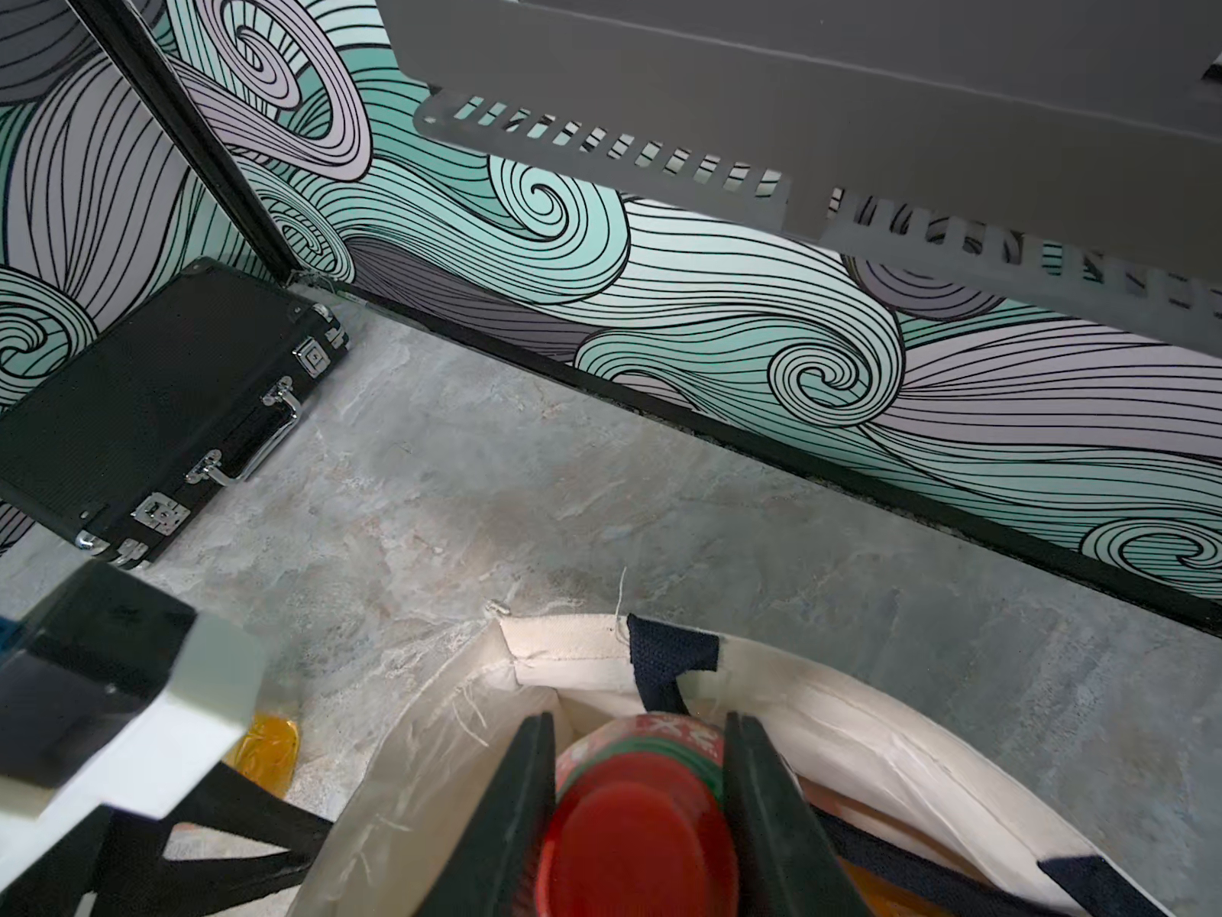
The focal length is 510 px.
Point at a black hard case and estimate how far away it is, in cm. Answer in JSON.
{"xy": [149, 413], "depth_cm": 50.2}
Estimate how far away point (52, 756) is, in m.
0.11
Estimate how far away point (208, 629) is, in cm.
12.9
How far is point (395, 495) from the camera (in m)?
0.53
